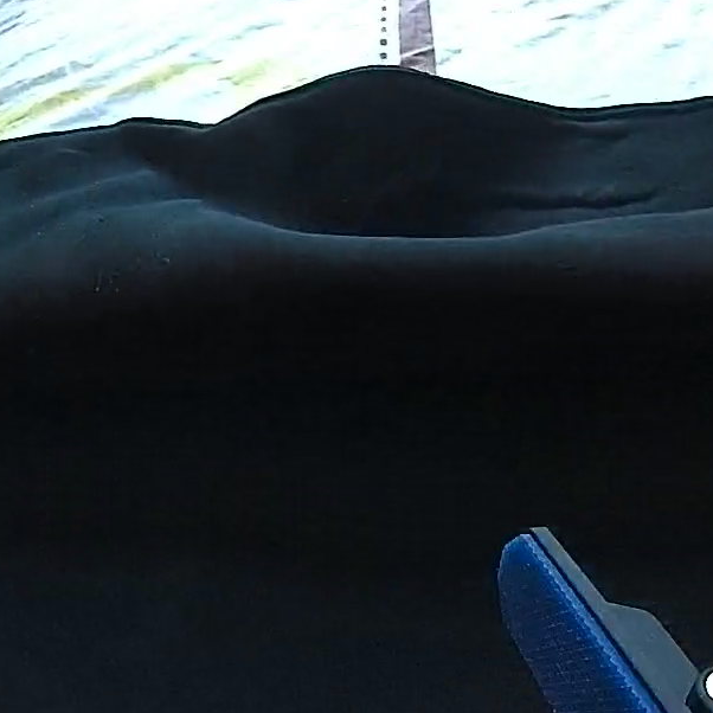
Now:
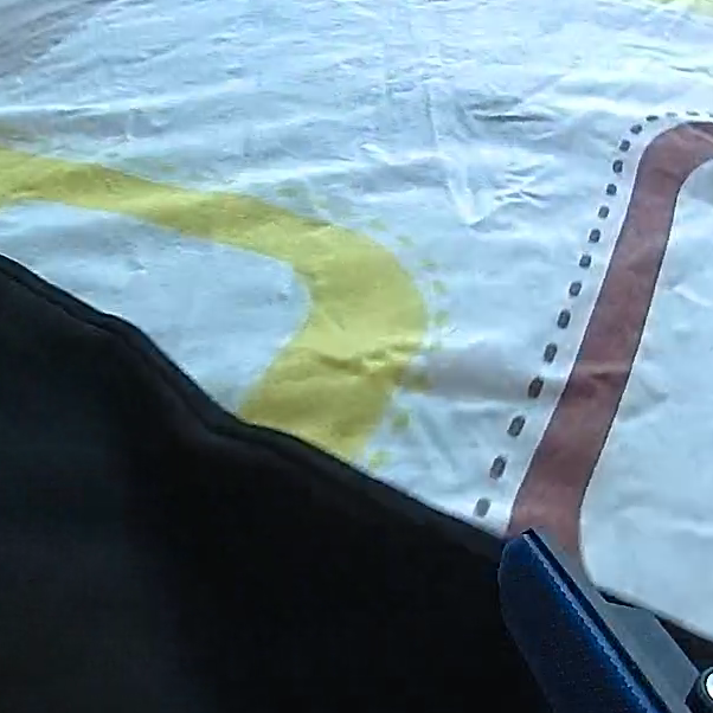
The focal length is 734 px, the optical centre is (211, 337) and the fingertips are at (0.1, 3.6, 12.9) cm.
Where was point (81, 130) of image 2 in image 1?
[37, 84]
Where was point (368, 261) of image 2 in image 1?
[256, 63]
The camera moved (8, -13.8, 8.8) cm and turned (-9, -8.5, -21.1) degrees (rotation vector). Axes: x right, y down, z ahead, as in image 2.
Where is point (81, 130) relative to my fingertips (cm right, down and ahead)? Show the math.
In image 1: (37, 84)
Lens distortion: too large to triangulate
Depth ≈ 29.2 cm
Right of the camera ≈ -5.4 cm
Down from the camera ≈ -8.6 cm
Offset = (right, down, depth) − fingertips = (-5.4, -8.6, 29.2) − (0.1, 3.6, 12.9) = (-5.5, -12.2, 16.3) cm
Is that point where the fingertips would close? no
